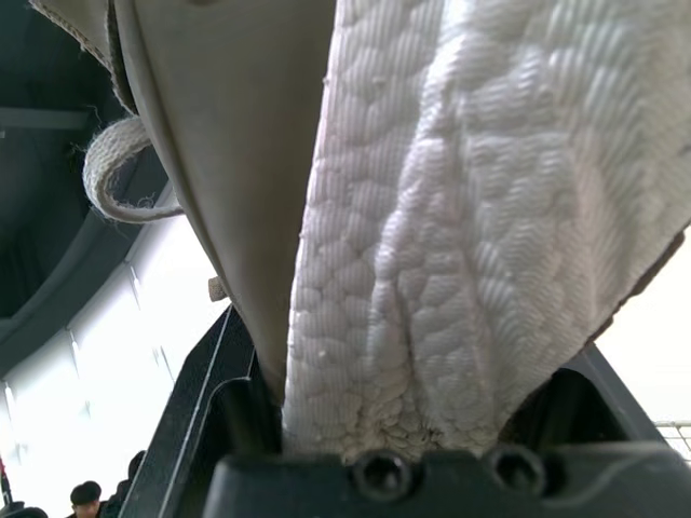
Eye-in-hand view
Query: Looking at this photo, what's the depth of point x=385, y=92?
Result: 6.1 cm
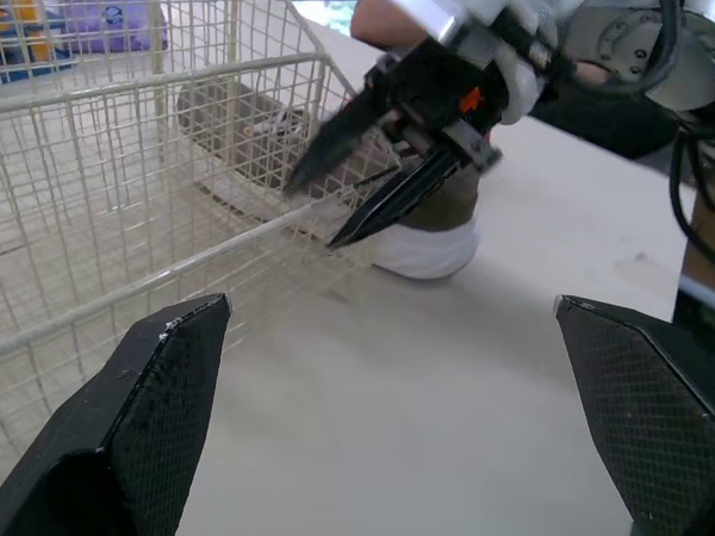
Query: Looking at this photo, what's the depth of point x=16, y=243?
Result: 28.6 cm
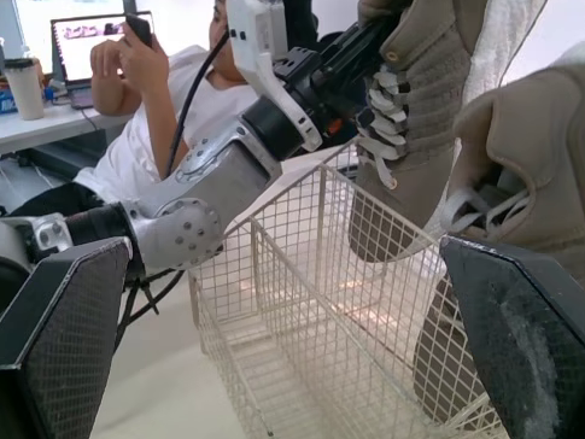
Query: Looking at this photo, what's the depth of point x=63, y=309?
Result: 6.7 cm
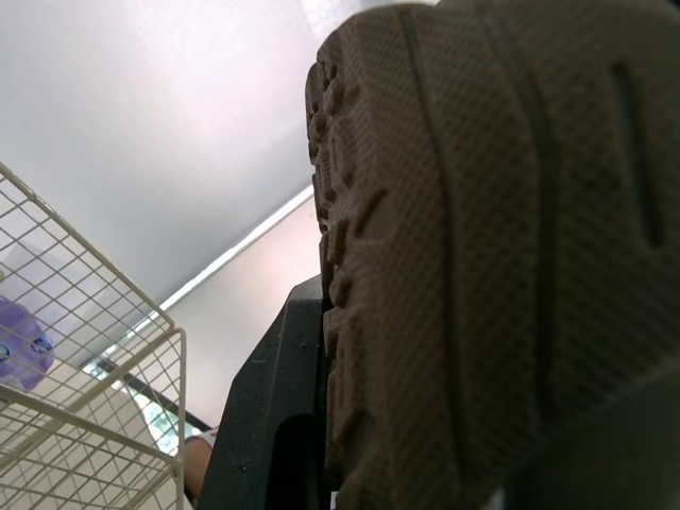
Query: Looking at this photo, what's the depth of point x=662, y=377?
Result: 5.2 cm
